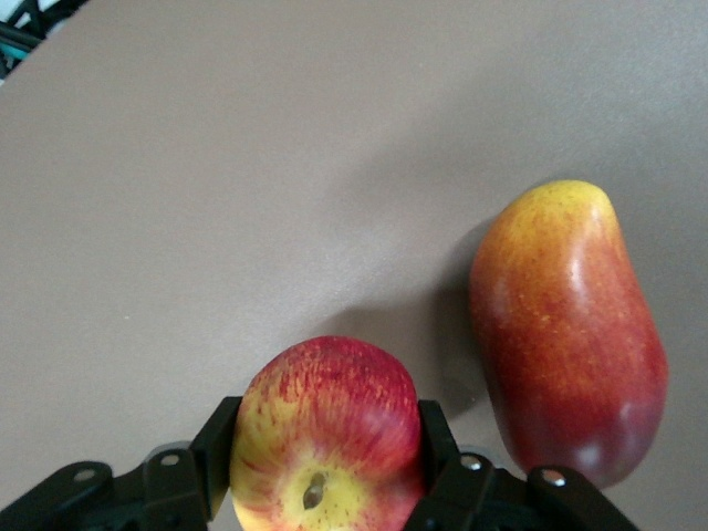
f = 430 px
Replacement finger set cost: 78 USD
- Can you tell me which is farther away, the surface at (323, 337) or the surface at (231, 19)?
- The surface at (231, 19)
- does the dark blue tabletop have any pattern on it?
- The surface is greyish-beige, not dark blue, and it looks plain.
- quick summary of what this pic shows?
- A black gripper has its jaws around a red and yellow apple, with a red and yellow mango-like fruit lying beside it on a plain surface.
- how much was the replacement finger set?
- The replacement finger set cost 78 USD.
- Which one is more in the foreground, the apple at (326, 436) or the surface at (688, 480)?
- The apple at (326, 436)
